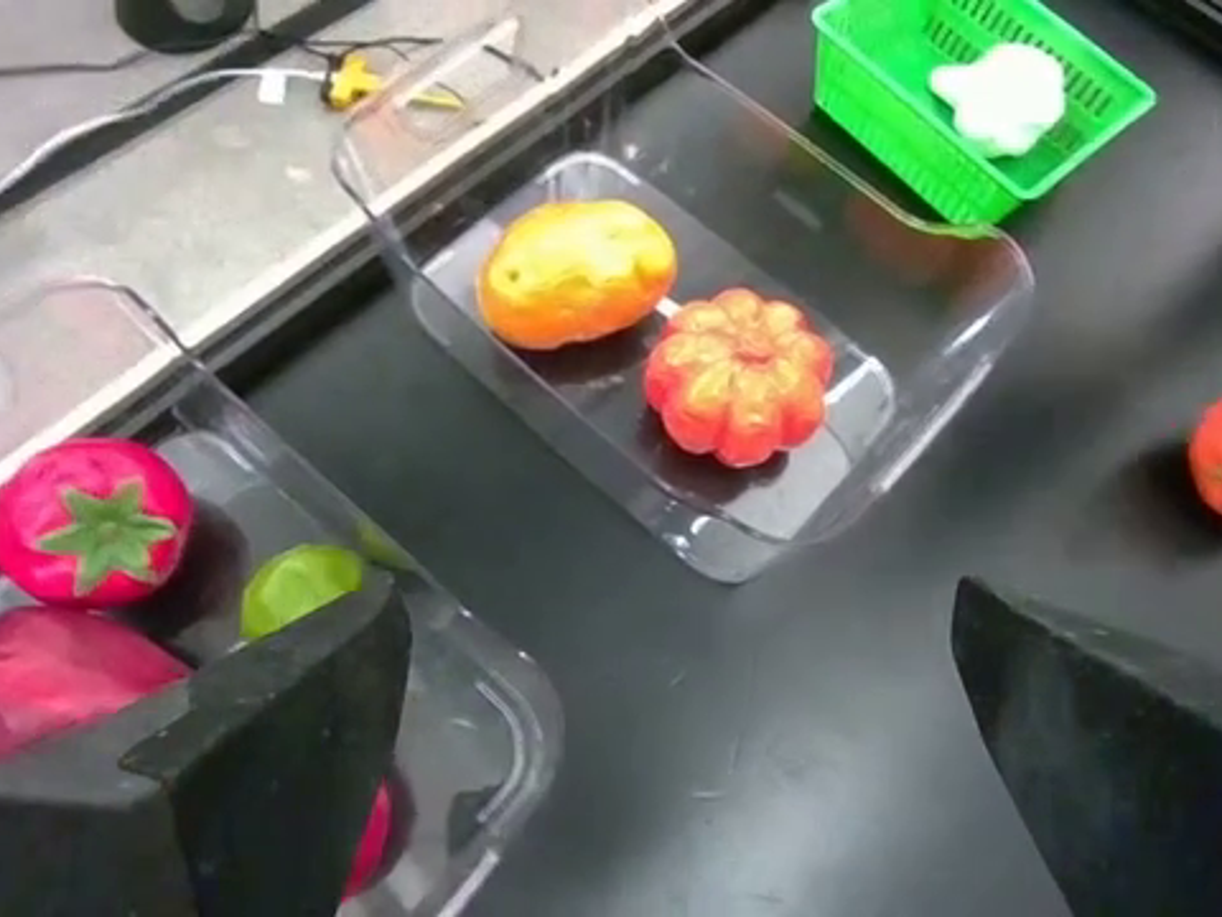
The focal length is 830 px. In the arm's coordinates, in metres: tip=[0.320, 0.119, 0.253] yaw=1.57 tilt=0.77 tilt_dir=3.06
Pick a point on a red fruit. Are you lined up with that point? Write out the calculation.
Red fruit: at (59, 666)
Going straight down, the gripper lands at: (594, 760)
Error right in the picture ≈ -0.192 m
Error up in the picture ≈ 0.026 m
Picture right, in the arm's axes = (cos(yaw), sin(yaw)) = (cos(1.57), sin(1.57)) = (0.001, 1.000)
Picture up, in the arm's axes = (-sin(yaw), cos(yaw)) = (-1.000, 0.001)
Move = error right · picture right + error up · picture up = -0.192 · (0.001, 1.000) + 0.026 · (-1.000, 0.001) = (-0.026, -0.192) m
Target = tip + move = (0.320, 0.119) + (-0.026, -0.192) = (0.294, -0.073) m
Length of the move = √((-0.026)² + (-0.192)²) = 0.194 m
Lined up (within 0.02 m)? 0.194 ≥ 0.02, so no
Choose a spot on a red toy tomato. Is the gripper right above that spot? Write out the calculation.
Red toy tomato: at (87, 520)
Going straight down, the gripper lands at: (594, 760)
Error right in the picture ≈ -0.193 m
Error up in the picture ≈ 0.079 m
Picture right, in the arm's axes = (cos(yaw), sin(yaw)) = (cos(1.57), sin(1.57)) = (0.001, 1.000)
Picture up, in the arm's axes = (-sin(yaw), cos(yaw)) = (-1.000, 0.001)
Move = error right · picture right + error up · picture up = -0.193 · (0.001, 1.000) + 0.079 · (-1.000, 0.001) = (-0.079, -0.193) m
Target = tip + move = (0.320, 0.119) + (-0.079, -0.193) = (0.241, -0.074) m
Length of the move = √((-0.079)² + (-0.193)²) = 0.209 m
Lined up (within 0.02 m)? 0.209 ≥ 0.02, so no
